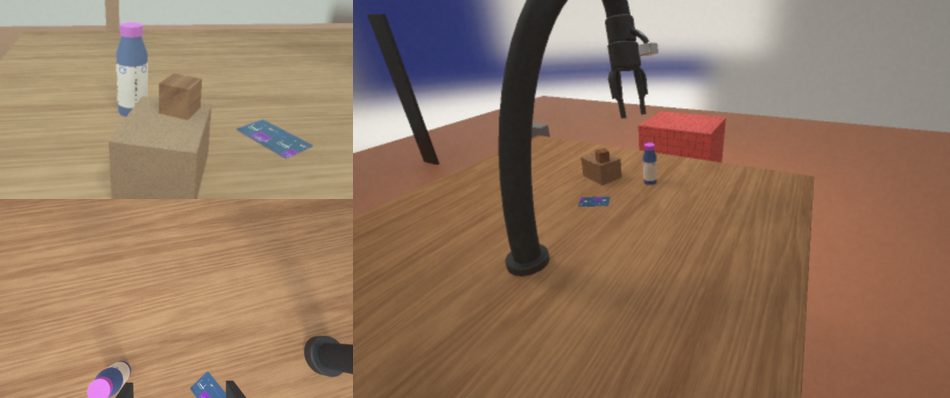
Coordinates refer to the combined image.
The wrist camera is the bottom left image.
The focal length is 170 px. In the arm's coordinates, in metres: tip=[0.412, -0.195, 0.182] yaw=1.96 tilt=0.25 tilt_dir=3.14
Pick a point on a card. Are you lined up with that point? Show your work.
Card: pixel (207, 388)
Where the gripper would land: (168, 355)
Error right in the picture ≈ 0.085 m
Error up in the picture ≈ -0.069 m
Picture right, in the arm's axes = (cos(yaw), sin(yaw)) = (cos(1.96), sin(1.96)) = (-0.379, 0.925)
Picture up, in the arm's axes = (-sin(yaw), cos(yaw)) = (-0.925, -0.379)
Move = error right * picture right + error up * picture up = 0.085 * (-0.379, 0.925) + (-0.069) * (-0.925, -0.379) = (0.032, 0.105) m
Goal = tip + move = (0.412, -0.195) + (0.032, 0.105) = (0.444, -0.090) m
Length of the move = sqrt(0.032^2 + 0.105^2) = 0.110 m
Lined up (within 0.02 m)? 0.110 >= 0.02, so no
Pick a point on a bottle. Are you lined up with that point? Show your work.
Bottle: pixel (109, 380)
Where the gripper would land: (168, 355)
Error right in the picture ≈ -0.088 m
Error up in the picture ≈ -0.019 m
Picture right, in the arm's axes = (cos(yaw), sin(yaw)) = (cos(1.96), sin(1.96)) = (-0.379, 0.925)
Picture up, in the arm's axes = (-sin(yaw), cos(yaw)) = (-0.925, -0.379)
Move = error right * picture right + error up * picture up = -0.088 * (-0.379, 0.925) + (-0.019) * (-0.925, -0.379) = (0.051, -0.074) m
Goal = tip + move = (0.412, -0.195) + (0.051, -0.074) = (0.463, -0.269) m
Length of the move = sqrt(0.051^2 + (-0.074)^2) = 0.090 m
Lined up (within 0.02 m)? 0.090 >= 0.02, so no
